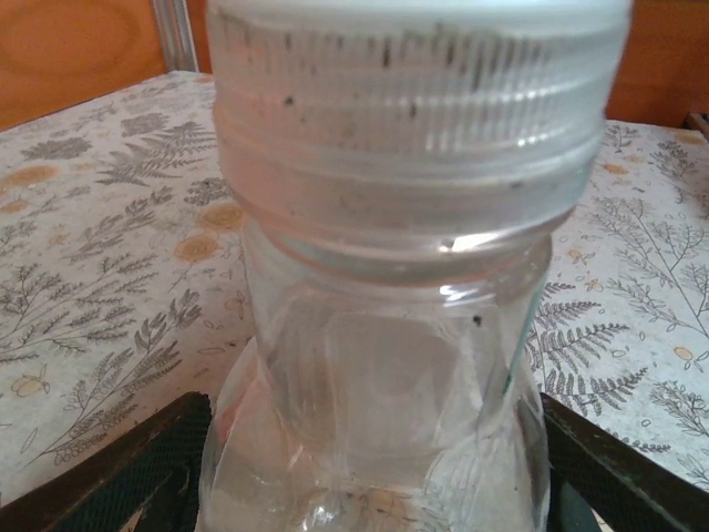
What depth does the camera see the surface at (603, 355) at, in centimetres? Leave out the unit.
21.6

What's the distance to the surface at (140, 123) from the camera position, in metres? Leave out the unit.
0.473

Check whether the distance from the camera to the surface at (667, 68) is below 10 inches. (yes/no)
no

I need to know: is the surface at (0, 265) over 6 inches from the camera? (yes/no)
yes

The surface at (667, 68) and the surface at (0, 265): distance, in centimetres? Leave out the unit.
67.2

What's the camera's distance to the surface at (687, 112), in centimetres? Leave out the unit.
52.0

